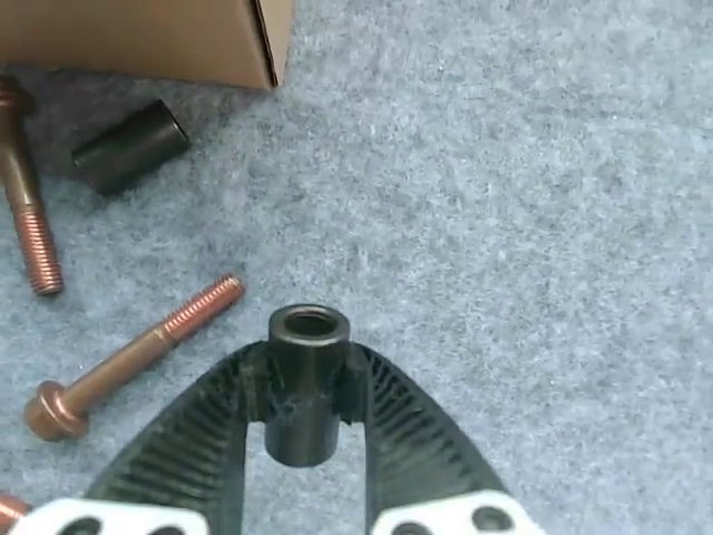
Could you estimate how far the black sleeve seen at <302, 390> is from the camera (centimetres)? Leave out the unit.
11.0
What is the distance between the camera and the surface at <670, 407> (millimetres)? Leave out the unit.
164
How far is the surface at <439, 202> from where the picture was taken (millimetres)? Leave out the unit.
172
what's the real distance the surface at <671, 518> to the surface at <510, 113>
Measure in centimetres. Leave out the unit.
14.1
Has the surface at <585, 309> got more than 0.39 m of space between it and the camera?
no
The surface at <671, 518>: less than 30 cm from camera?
yes
